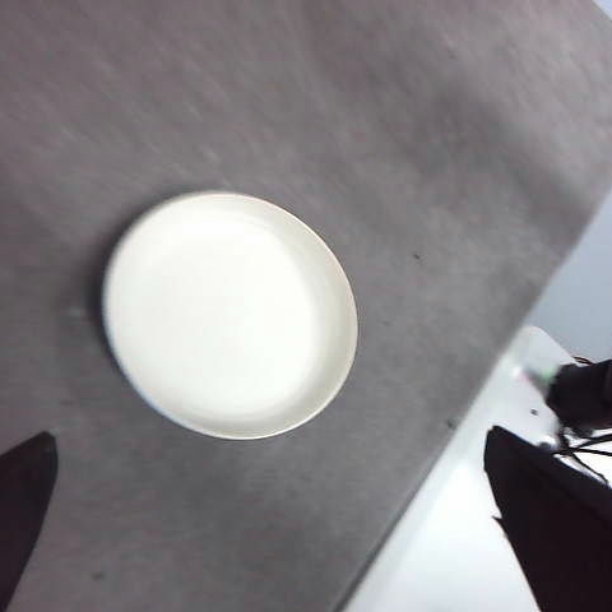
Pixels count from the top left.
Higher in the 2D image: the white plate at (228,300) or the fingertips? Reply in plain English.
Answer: In the 2D image, the white plate at (228,300) appears higher than the fingertips.
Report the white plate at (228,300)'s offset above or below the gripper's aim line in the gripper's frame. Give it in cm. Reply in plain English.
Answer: For the arm to point straight at the white plate at (228,300), its up/down shift in the gripper's own frame is 9 centimetres down.
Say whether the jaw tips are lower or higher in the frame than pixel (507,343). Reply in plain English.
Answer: The jaw tips are lower in the frame.
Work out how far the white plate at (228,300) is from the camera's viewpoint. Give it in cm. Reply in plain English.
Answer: The white plate at (228,300) sits about 48 centimetres away.
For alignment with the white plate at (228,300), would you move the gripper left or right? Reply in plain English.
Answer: Going by the photo, left.
